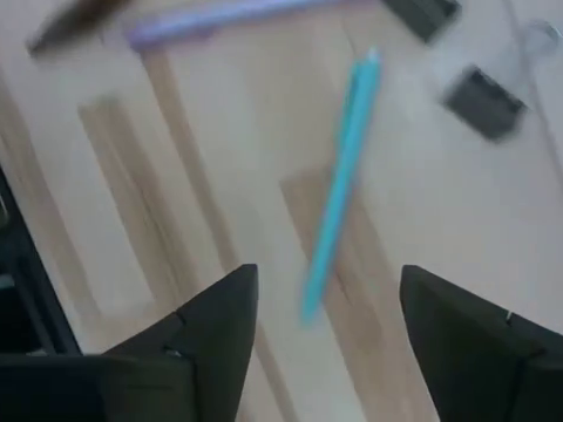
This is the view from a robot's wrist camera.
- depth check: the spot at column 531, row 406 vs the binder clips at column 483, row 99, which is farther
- The binder clips at column 483, row 99
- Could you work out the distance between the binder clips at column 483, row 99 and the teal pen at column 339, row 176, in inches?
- 3.0 in
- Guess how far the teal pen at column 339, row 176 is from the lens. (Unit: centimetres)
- 19.0 cm
